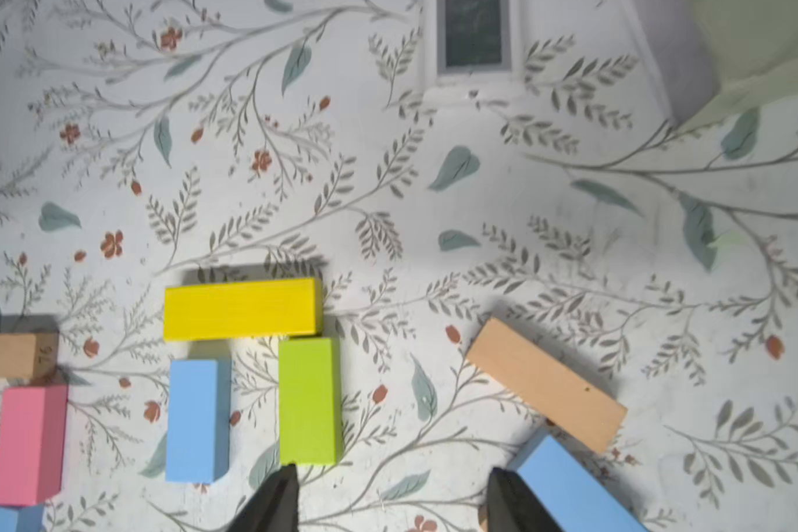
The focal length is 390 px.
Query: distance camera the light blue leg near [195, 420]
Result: Around 212 mm.
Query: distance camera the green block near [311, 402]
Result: Around 205 mm.
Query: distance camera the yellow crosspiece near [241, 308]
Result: Around 217 mm.
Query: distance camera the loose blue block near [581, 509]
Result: Around 183 mm.
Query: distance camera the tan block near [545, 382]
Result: Around 192 mm.
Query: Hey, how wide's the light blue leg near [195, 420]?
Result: roughly 32 mm
